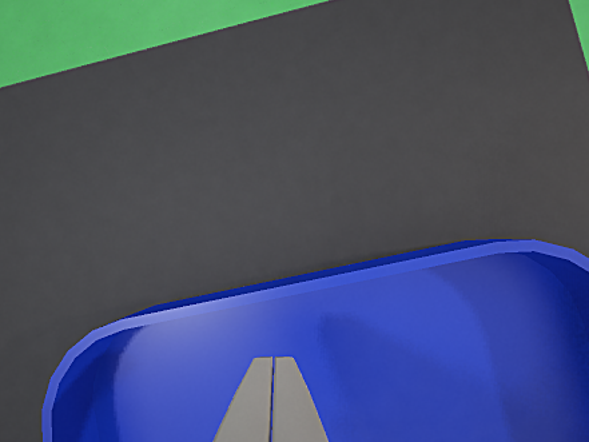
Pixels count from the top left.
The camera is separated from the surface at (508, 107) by 18.2 cm.
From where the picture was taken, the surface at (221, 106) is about 19.2 cm away.
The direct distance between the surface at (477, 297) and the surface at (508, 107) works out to 9.5 cm.
